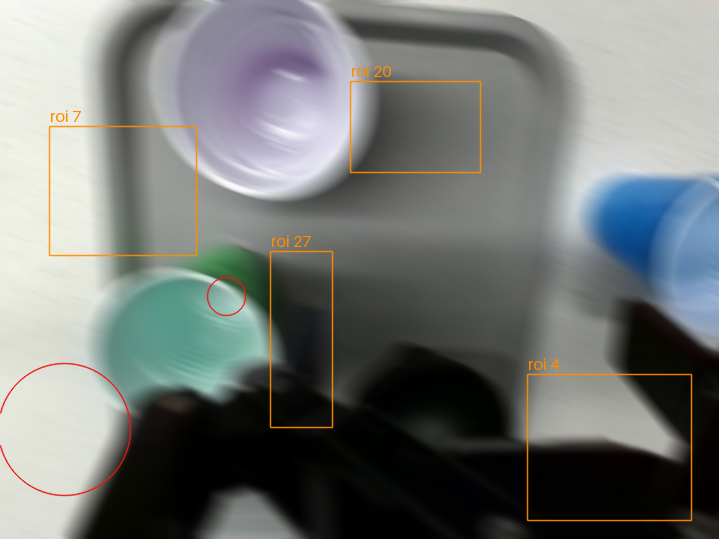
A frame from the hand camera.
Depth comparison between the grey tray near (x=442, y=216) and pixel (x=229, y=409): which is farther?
grey tray near (x=442, y=216)
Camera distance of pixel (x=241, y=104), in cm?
34.8
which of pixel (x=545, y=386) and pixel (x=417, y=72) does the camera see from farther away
pixel (x=545, y=386)
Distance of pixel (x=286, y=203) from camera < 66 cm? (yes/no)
Yes.
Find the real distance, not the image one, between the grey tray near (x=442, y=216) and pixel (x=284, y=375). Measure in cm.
29.0
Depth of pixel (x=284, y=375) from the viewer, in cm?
11.5
